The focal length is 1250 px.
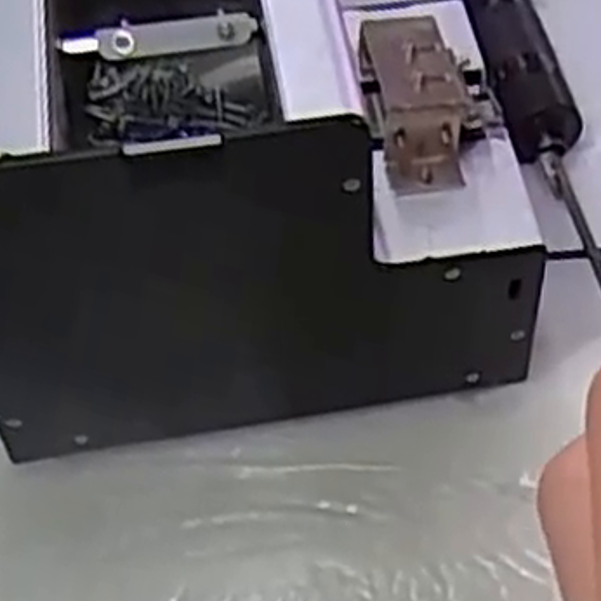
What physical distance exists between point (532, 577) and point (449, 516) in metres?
0.036

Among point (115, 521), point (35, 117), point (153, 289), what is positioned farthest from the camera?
point (115, 521)

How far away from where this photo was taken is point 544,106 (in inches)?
19.18

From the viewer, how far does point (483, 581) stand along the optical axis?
39.7 cm

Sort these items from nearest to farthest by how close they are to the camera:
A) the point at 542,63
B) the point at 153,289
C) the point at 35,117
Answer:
the point at 35,117, the point at 153,289, the point at 542,63

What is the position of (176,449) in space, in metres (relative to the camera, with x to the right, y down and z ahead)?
(-0.042, 0.051, 0.436)

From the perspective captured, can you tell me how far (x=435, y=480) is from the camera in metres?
0.423

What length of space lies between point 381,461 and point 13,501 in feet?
0.412

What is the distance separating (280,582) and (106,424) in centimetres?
7.9

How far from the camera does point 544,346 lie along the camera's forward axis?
454 millimetres

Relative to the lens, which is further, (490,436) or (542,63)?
(542,63)

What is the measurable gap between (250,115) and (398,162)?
2.70 inches

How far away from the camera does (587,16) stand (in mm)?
561

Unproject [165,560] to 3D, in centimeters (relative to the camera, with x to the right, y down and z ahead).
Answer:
(-4.4, 8.5, 41.6)

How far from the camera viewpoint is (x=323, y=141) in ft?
1.102

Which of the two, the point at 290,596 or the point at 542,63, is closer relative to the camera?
the point at 290,596

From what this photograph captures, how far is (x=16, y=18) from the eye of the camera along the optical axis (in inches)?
14.18

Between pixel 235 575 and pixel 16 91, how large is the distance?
0.169m

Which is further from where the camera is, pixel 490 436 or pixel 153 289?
pixel 490 436

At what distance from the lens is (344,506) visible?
1.376 feet

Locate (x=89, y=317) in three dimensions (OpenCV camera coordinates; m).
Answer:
(-0.063, 0.005, 0.385)

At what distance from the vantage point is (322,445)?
43.3 cm

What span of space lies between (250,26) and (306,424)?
13.9 cm
